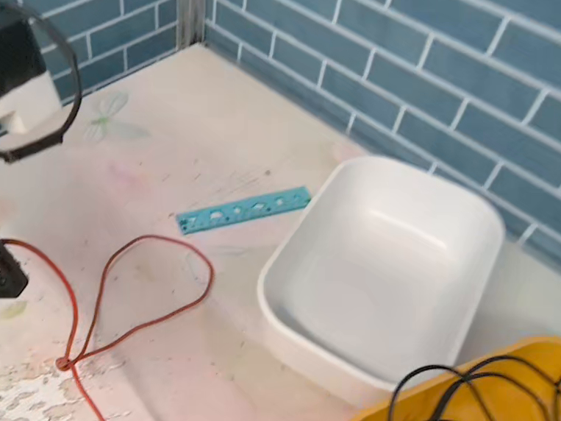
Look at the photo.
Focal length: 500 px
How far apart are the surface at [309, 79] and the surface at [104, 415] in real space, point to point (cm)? Somewhere around 53.0 centimeters.
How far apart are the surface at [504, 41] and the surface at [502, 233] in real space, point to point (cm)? Somewhere around 18.3 centimeters.
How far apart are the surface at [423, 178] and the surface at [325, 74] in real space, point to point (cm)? Somewhere around 23.7 centimeters.
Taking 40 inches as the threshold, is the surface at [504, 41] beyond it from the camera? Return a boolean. false
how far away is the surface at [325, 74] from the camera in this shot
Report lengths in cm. The camera is 74.0 centimeters from the surface at [325, 74].
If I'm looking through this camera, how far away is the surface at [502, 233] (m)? About 0.521 meters.
